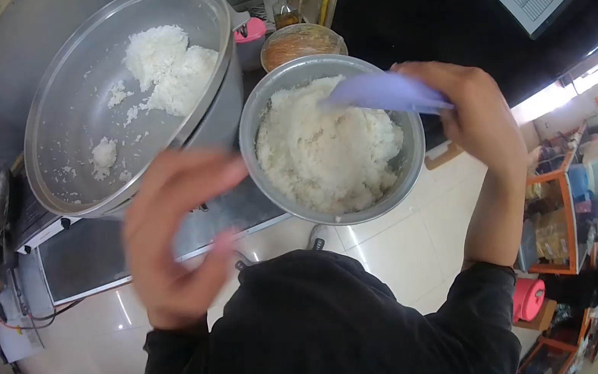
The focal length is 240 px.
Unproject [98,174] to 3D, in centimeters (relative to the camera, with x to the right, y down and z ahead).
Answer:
(-46.8, -2.6, 40.2)

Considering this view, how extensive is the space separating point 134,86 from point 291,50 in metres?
0.436

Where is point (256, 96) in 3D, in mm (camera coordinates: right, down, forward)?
(-82, -176, 427)

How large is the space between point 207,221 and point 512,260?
67.6 cm

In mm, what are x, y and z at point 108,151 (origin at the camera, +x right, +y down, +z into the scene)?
(-427, -78, 396)

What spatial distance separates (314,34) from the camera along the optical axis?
571mm

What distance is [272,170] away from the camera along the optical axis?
0.462 meters

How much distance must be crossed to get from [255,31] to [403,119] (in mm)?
469

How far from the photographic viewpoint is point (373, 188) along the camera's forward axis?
487 mm

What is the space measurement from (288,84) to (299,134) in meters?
0.174

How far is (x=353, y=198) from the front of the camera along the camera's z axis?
0.470 metres

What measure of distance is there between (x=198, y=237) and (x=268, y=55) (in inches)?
21.24

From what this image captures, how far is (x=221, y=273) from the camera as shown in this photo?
137 mm

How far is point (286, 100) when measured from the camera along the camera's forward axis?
460 millimetres

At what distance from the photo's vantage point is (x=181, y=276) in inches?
4.91

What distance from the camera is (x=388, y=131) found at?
17.77 inches

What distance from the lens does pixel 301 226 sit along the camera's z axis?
1.662m
